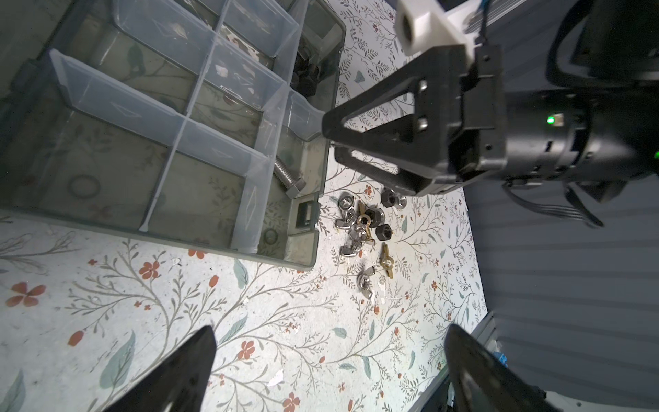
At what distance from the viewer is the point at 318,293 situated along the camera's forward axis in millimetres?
272

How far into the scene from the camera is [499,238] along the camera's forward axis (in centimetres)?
61.1

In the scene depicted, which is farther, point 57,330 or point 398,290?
point 398,290

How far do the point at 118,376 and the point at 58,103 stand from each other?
17.2cm

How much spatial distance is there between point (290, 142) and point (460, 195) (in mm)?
525

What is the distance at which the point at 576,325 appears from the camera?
515 millimetres

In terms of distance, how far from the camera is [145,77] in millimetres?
191

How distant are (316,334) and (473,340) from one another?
0.696 ft

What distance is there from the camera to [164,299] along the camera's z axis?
0.178m

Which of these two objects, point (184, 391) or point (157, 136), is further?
point (157, 136)

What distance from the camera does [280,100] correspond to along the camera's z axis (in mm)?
216

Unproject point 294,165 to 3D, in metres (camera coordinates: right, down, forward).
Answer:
(-0.042, -0.045, 0.276)

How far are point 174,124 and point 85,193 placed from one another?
74 millimetres

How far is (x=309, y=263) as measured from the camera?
8.48 inches

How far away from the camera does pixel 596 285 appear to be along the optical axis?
1.604 feet

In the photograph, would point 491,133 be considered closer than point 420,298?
Yes

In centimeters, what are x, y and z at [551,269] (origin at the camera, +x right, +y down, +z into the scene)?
(51.9, 13.8, 54.0)

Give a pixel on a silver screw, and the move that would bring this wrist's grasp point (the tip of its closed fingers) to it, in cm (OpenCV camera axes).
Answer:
[288, 179], offset (-4.3, -7.8, 15.4)
